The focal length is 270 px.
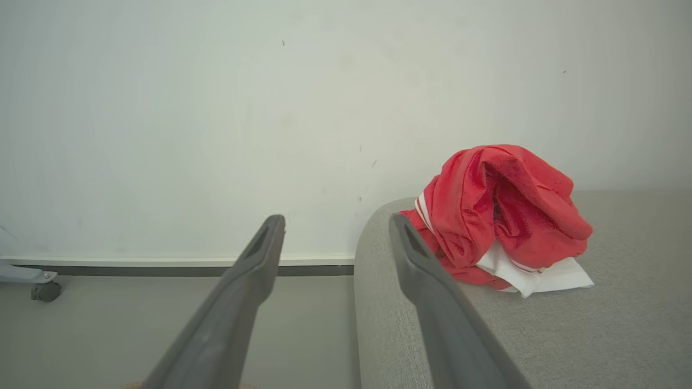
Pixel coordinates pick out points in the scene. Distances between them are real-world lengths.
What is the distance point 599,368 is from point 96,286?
1101mm

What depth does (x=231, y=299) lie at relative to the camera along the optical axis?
2.84 inches

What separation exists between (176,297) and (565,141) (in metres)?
1.050

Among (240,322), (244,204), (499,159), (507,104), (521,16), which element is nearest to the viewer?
(240,322)

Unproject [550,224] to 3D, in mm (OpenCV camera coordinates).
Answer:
(185, 8, 233)

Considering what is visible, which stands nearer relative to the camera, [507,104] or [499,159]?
[499,159]

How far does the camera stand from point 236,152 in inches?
23.29

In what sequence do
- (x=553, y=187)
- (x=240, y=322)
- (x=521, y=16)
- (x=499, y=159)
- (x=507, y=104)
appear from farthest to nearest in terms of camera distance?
(x=507, y=104)
(x=521, y=16)
(x=553, y=187)
(x=499, y=159)
(x=240, y=322)

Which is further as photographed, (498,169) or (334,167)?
(334,167)

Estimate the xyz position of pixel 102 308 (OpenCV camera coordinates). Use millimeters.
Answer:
(-665, 253, 688)

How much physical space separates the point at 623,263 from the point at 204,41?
73.3 cm

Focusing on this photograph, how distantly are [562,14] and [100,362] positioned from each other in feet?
3.888

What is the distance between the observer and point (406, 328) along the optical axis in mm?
284

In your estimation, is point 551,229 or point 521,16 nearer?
point 551,229

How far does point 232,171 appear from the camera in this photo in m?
0.616

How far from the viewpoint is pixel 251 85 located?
52.2 cm

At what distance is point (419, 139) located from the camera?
574mm

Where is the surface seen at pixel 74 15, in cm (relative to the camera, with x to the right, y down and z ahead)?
(-51.3, -37.9, 45.2)

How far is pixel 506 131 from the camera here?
1.842 ft

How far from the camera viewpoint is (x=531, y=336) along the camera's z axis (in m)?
0.235

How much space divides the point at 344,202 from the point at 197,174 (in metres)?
0.357

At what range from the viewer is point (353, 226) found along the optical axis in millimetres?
689

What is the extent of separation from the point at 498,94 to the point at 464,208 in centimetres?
43.8
